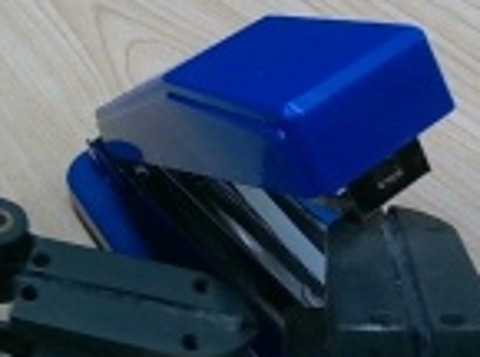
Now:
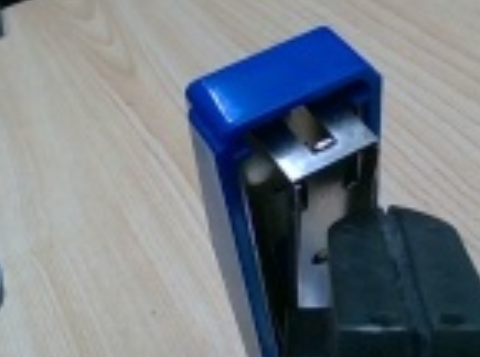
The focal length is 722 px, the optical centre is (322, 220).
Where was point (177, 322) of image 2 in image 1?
[22, 95]
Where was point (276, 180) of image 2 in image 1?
moved
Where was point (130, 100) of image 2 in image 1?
out of view
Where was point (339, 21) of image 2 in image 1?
out of view
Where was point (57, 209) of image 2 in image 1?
out of view
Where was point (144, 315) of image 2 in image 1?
out of view
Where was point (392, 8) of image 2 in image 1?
out of view
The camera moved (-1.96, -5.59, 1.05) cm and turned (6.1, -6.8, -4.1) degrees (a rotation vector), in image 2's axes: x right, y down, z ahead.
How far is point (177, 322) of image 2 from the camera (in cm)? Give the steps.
Match in image 1: (22, 95)
Lens distortion: small
Without the rotation = (22, 95) rotated by (-6.1, 6.8, 4.1) degrees = (128, 159)
Parallax in y = 159 - 322 = -163 px
Pixels from centre = 159 - 220 = -61 px
Depth = (focal length × move down - pixels from centre × move ahead) / parallax = (722 × (-5.59) - (-61) × 1.05) / (-163) = (-4035.98 - (-64.05)) / (-163) = -3971.93 / (-163) = 24.4 cm
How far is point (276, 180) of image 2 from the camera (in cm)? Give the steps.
Match in image 1: it moved, so can't triangulate
Depth ≈ 10.3 cm
